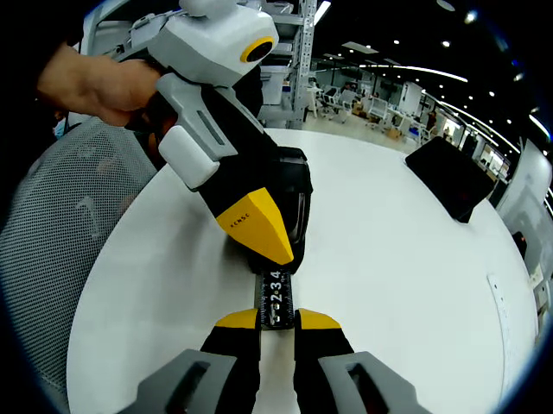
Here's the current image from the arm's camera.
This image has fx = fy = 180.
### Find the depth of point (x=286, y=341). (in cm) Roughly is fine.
~11 cm.

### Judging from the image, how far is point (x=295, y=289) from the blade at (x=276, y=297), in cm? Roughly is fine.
~3 cm.

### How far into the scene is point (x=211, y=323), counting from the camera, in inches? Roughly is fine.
~5 in.

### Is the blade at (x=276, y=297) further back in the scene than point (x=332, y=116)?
No.

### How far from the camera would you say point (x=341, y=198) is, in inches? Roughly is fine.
~10 in.

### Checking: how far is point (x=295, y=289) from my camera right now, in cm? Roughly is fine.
~15 cm.

